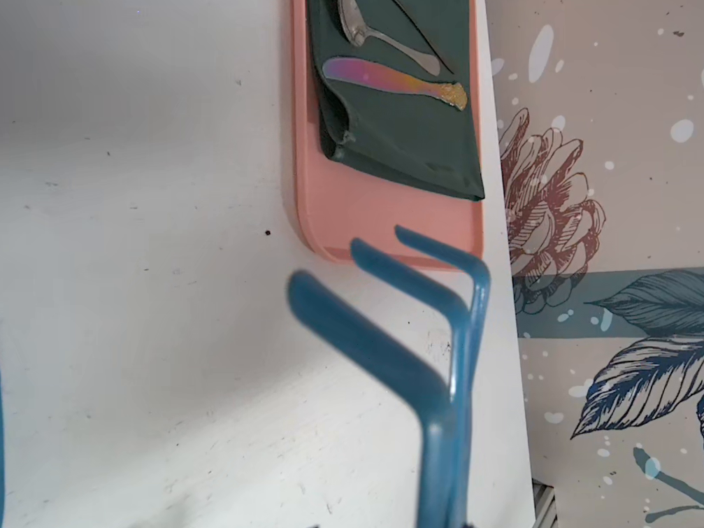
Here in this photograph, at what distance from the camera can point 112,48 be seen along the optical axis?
228mm

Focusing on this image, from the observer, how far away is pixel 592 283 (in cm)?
61.4

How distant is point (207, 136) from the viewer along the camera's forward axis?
263 millimetres

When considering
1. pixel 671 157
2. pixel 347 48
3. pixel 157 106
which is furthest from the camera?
pixel 671 157

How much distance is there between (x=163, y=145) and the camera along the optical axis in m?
0.243

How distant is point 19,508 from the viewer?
0.186 metres

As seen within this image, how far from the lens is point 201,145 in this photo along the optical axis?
259 mm

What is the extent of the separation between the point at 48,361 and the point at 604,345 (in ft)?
2.064

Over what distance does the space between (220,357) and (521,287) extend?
0.528 metres

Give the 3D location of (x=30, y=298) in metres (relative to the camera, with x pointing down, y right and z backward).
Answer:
(0.013, -0.125, -0.195)

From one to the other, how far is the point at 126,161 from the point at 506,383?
0.483m

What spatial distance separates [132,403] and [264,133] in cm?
15.9

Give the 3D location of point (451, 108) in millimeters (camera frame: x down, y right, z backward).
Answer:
(-146, 103, -475)

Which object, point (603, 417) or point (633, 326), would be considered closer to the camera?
point (633, 326)

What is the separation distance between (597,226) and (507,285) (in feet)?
0.487

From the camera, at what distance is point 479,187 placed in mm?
485

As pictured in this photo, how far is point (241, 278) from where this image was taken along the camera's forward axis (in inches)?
10.73

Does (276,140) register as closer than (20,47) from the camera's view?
No

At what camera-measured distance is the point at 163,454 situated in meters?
0.230

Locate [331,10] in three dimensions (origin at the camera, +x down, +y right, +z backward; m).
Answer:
(-0.166, -0.013, -0.339)

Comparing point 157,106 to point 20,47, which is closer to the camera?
point 20,47

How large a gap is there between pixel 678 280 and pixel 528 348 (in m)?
0.215

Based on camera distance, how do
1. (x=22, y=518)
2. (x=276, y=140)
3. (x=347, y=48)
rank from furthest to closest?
(x=347, y=48), (x=276, y=140), (x=22, y=518)
